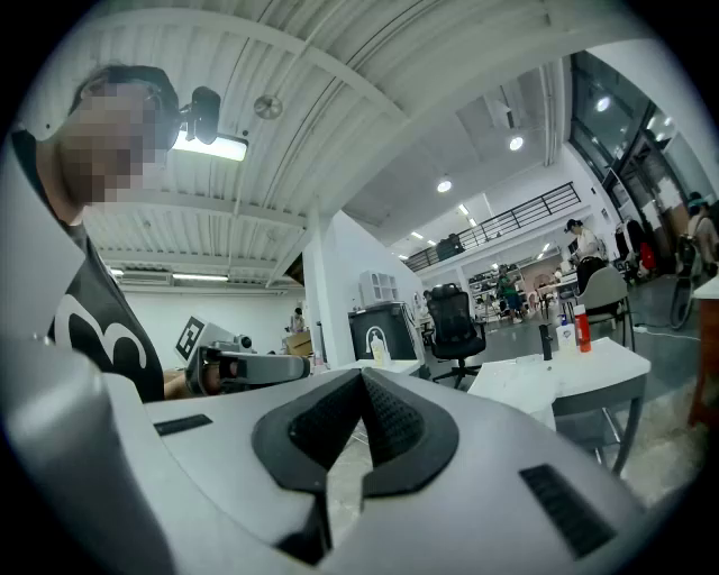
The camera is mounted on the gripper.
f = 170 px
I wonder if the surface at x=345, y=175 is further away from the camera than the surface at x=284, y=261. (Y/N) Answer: N
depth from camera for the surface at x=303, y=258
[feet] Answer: 9.6
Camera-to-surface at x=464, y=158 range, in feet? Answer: 14.9
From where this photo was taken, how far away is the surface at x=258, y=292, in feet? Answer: 14.5
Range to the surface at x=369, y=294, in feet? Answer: 11.0
